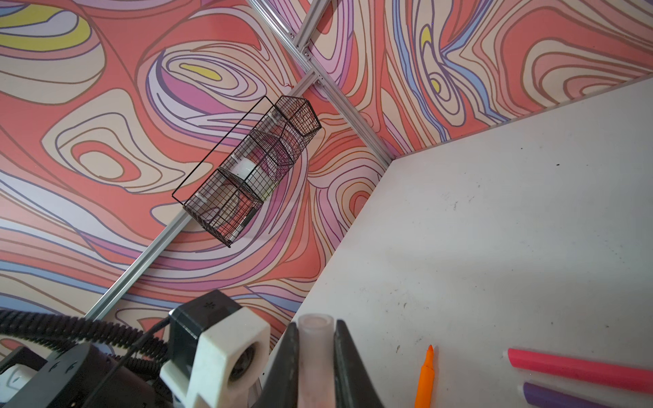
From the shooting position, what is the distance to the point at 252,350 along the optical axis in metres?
0.12

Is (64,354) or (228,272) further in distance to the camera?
(228,272)

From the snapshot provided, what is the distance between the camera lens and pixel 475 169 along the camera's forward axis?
0.45 metres

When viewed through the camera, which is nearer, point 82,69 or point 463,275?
point 463,275

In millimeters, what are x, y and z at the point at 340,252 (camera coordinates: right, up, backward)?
(77, -128, -640)

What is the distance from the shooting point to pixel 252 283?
2.100 ft

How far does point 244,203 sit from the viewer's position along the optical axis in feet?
2.04

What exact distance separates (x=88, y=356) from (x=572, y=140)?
1.958 ft

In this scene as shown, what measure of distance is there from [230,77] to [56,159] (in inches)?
16.94

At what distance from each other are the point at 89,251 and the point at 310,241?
53.0 centimetres

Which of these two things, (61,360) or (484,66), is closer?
(61,360)

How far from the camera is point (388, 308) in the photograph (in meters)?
0.39

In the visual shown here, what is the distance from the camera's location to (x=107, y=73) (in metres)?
0.54

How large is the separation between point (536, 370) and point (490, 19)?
0.51 meters

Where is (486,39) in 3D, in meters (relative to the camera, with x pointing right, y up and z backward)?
(0.328, 0.290, -0.430)

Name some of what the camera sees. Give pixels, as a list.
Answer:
- clear cap (315, 353)

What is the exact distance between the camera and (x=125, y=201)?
536 mm

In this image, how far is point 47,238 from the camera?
0.48 meters
